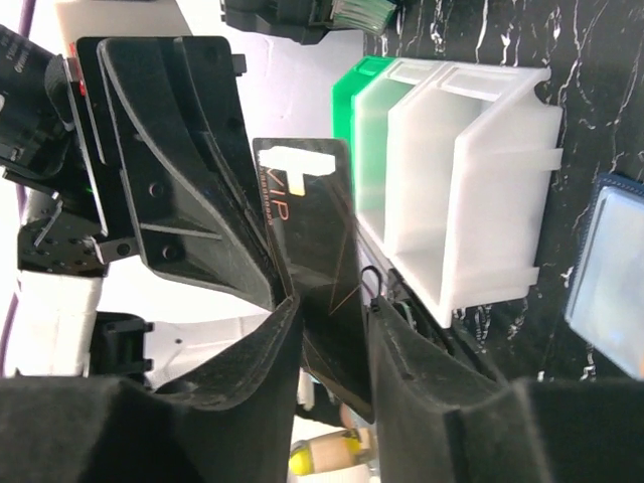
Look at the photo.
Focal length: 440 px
How much distance separates the camera from point (214, 90)? Roughly is fine. 19 cm.
How far from the camera would you say point (114, 167) is? Roughly is fine. 20 cm.
Can you estimate how far point (328, 194) is from point (247, 221)? Roughly is fine. 5 cm.
Based on this photo, what's the distance between point (356, 398) and point (214, 90)? Roughly is fine. 14 cm.
Point (328, 194) or point (492, 142): which one is nearer the camera? Point (328, 194).
From the camera's point of view, is point (192, 262) more than 10 cm away? Reply YES or NO. YES.
Can you tell if point (356, 398) is more than 26 cm away from the camera? Reply YES or NO. NO.
depth of point (247, 221)
Roughly is fine. 17 cm.
